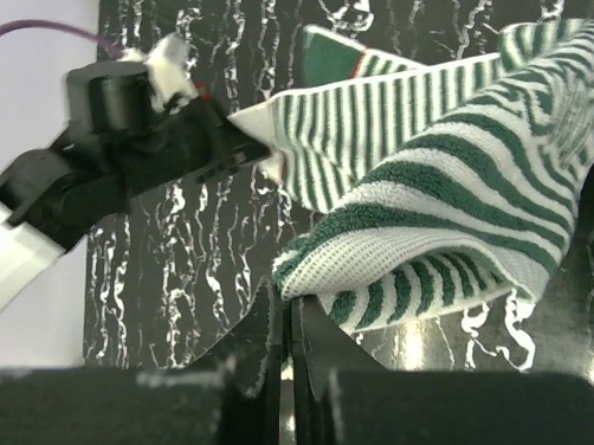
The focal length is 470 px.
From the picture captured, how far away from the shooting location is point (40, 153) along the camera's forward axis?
1.218 ft

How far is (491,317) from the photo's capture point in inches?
17.13

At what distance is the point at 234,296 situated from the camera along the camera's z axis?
24.34 inches

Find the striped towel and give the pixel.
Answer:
[466, 176]

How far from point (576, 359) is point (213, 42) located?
1.888ft

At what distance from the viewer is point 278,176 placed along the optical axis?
552 millimetres

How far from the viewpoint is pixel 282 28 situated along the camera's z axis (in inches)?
23.00

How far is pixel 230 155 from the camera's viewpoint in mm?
483

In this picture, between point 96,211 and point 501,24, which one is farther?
point 501,24

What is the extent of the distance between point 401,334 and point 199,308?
0.986ft

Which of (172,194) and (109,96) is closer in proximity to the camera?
(109,96)

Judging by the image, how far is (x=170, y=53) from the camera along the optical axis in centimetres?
47.5

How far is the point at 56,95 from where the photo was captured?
2.645 feet

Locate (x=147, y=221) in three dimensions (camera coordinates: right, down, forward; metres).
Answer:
(-0.237, -0.001, 0.730)

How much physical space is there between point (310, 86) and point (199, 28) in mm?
231

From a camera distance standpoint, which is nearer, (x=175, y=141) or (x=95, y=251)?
(x=175, y=141)

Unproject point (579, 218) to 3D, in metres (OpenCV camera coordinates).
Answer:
(0.243, -0.004, 0.397)

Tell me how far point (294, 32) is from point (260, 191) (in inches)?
7.88
